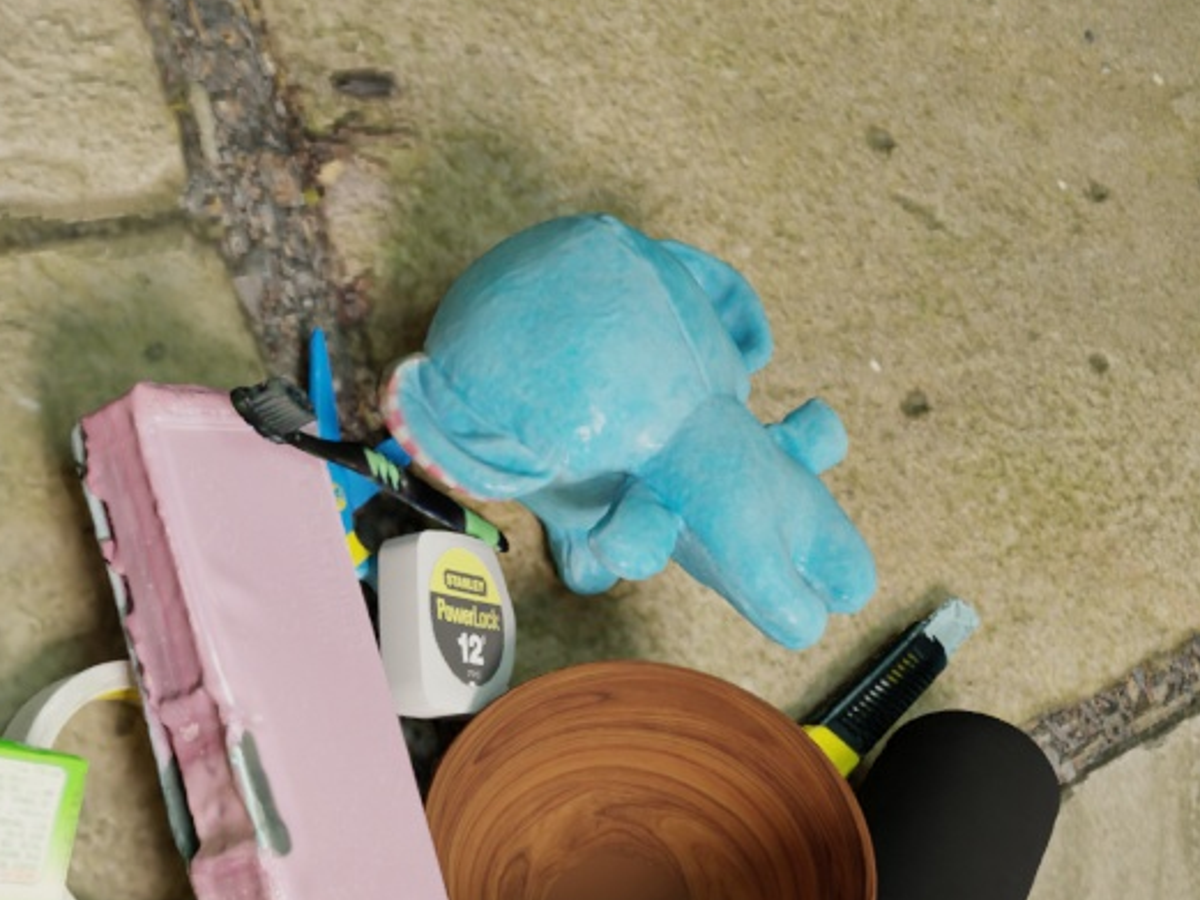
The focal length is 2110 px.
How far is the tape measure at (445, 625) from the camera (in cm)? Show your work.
Endpoints: (444, 531), (444, 718)
True size ≈ 6.4 cm
Size in the image = 718 − 531 = 187 px
Distance from the camera = focal length × true size / size in the image = 2110 × 6.4 / 187 = 72.2 cm
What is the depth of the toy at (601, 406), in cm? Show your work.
Endpoints: (459, 277), (868, 603)
True size ≈ 18.3 cm
Size in the image = √((868 − 459)² + (603 − 277)²) = 523 px
Distance from the camera = focal length × true size / size in the image = 2110 × 18.3 / 523 = 73.8 cm
